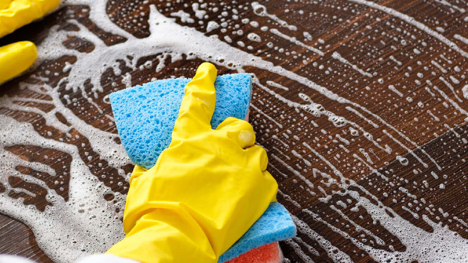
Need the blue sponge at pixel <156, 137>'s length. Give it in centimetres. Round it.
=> 18
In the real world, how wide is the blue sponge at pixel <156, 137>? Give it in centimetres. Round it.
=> 12
